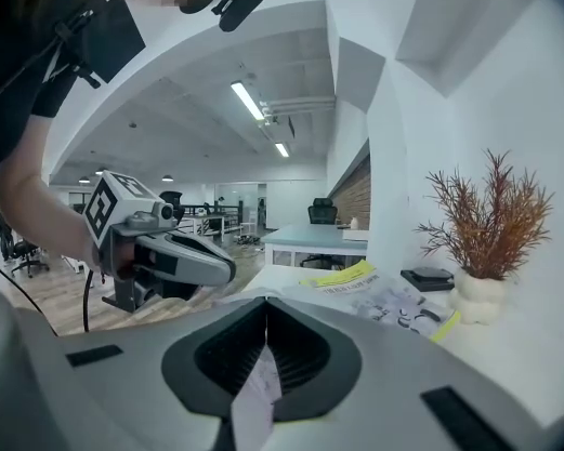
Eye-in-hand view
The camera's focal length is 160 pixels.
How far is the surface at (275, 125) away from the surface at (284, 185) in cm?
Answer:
around 176 centimeters
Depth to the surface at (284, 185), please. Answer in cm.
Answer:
around 485 centimeters
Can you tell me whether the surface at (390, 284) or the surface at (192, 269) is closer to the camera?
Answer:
the surface at (192, 269)
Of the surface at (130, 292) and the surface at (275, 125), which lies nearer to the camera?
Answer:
the surface at (130, 292)
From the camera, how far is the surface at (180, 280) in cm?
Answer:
around 14 centimeters
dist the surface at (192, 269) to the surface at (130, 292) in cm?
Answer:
around 9 centimeters
